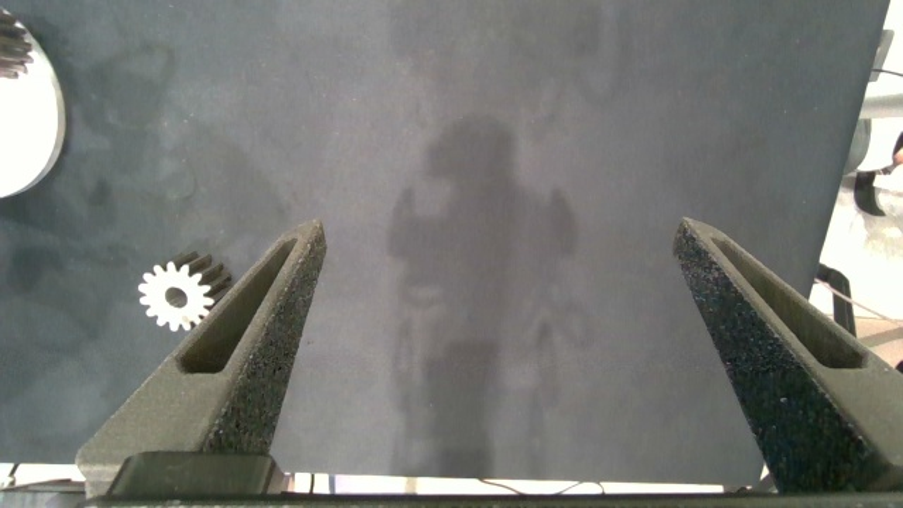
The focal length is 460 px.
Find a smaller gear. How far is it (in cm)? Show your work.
Location: (184, 288)
Edge pixels: (152, 317), (211, 258)
Apparent span = sqrt((211 - 152)^2 + (317 - 258)^2) = 83 px
True span ≈ 5.6 cm
Distance = focal length * true span / apparent span = 460 * 5.6 / 83 = 31.0 cm
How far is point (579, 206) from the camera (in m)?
0.327
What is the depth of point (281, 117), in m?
0.310
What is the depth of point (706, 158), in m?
0.317
